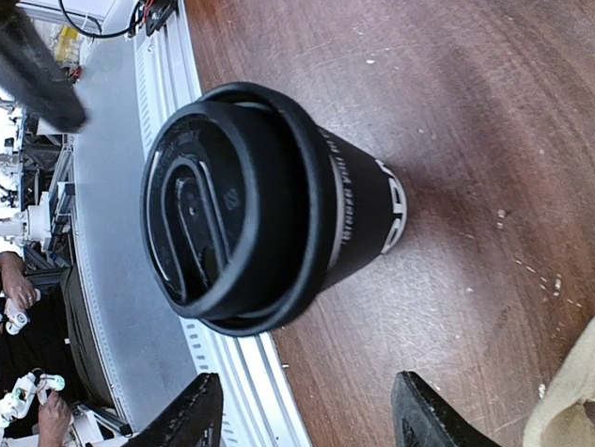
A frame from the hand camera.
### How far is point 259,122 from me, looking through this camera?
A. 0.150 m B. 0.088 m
B

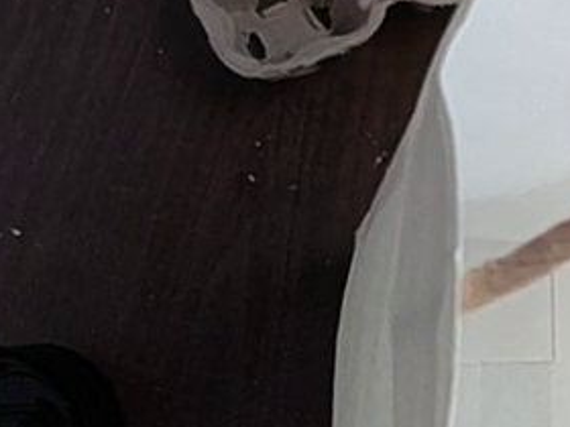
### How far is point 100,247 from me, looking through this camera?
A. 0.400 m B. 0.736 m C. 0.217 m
A

